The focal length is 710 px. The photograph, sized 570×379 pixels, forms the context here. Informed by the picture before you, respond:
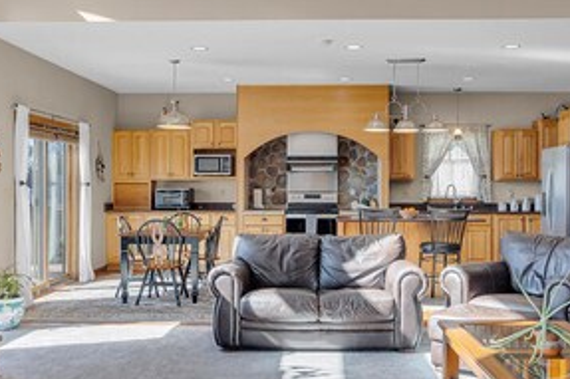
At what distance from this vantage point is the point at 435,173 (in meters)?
10.4

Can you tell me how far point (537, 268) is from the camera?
5137 mm

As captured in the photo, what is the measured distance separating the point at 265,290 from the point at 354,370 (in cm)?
105

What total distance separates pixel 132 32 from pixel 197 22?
80 cm

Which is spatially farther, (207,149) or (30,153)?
(207,149)

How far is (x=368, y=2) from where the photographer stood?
19.6ft

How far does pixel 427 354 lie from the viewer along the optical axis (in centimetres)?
502

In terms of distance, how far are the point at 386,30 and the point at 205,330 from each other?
3.06m

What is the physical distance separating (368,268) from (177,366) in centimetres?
168

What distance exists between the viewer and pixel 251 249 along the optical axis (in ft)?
18.7

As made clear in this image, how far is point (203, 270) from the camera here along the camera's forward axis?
9087 millimetres

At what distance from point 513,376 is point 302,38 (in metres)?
4.66

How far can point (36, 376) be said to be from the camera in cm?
459

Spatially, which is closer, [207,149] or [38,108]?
[38,108]

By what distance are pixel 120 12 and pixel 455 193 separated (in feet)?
19.6

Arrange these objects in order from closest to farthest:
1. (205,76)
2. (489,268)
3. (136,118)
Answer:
(489,268)
(205,76)
(136,118)

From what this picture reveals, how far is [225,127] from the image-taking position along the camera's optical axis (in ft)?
34.5

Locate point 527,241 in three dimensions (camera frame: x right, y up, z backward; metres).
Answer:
(1.86, -0.40, -5.39)

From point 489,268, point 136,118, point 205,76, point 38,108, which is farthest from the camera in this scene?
point 136,118

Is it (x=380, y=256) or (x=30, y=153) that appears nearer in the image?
(x=380, y=256)

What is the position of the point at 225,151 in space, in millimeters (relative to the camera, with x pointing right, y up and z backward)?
(-866, 546, -10621)

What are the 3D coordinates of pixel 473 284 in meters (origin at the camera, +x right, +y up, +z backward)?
(1.39, -0.70, -5.16)

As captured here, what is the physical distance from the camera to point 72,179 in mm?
9195
